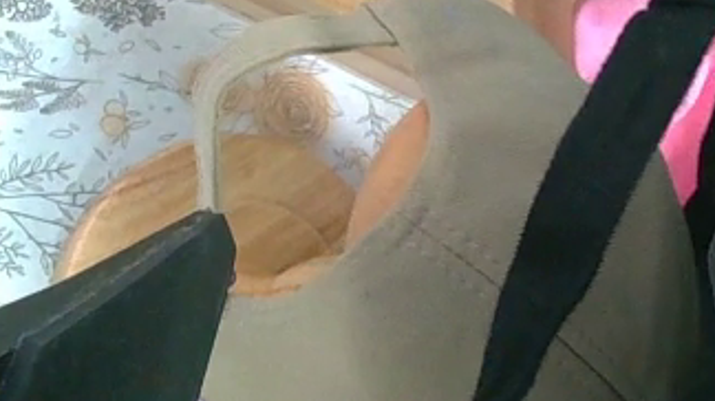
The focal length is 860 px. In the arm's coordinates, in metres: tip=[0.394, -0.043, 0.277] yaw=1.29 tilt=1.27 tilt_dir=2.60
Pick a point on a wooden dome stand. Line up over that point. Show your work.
Wooden dome stand: pixel (250, 212)
Spot straight below the gripper: (53, 311)
Offset right in the picture ≈ 0.068 m
Offset up in the picture ≈ 0.046 m
Picture right, in the arm's axes = (cos(yaw), sin(yaw)) = (cos(1.29), sin(1.29)) = (0.277, 0.961)
Picture up, in the arm's axes = (-sin(yaw), cos(yaw)) = (-0.961, 0.277)
Move = offset right * picture right + offset up * picture up = 0.068 * (0.277, 0.961) + 0.046 * (-0.961, 0.277) = (-0.025, 0.078) m
Goal = tip + move = (0.394, -0.043) + (-0.025, 0.078) = (0.369, 0.035) m
Distance to move = sqrt((-0.025)^2 + 0.078^2) = 0.082 m
Lined up before moving (within 0.02 m)? 0.082 >= 0.02, so no
